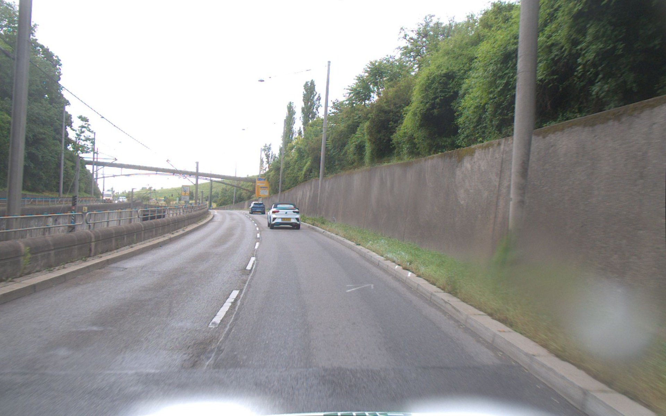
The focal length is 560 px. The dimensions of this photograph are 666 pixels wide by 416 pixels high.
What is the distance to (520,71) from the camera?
32.8 feet

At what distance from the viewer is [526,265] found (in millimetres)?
9150

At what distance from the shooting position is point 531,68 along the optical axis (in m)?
9.93

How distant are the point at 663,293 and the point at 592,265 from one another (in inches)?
56.2

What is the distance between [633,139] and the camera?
670cm

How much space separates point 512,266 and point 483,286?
1.39 meters

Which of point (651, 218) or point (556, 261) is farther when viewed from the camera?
point (556, 261)

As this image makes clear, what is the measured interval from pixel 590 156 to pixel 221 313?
5.46 m

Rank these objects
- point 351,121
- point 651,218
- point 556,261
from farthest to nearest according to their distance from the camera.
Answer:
point 351,121 > point 556,261 > point 651,218

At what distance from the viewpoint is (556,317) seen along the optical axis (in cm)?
586

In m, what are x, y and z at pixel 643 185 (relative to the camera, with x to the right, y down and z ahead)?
(3.46, -0.21, 6.36)

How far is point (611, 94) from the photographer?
1027 centimetres

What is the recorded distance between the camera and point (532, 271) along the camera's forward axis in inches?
352

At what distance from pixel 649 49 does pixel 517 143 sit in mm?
2580

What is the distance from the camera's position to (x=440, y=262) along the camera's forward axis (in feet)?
38.2

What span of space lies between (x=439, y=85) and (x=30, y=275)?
12.4 metres

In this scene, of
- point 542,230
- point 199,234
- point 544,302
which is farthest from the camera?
point 199,234

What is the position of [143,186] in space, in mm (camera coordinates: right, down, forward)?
(-23705, -2064, 67976)

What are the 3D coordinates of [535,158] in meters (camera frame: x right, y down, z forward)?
(3.30, -0.73, 9.41)

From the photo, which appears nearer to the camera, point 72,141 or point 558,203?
point 558,203

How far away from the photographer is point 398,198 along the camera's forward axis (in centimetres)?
2012

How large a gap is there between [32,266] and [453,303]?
7603 millimetres
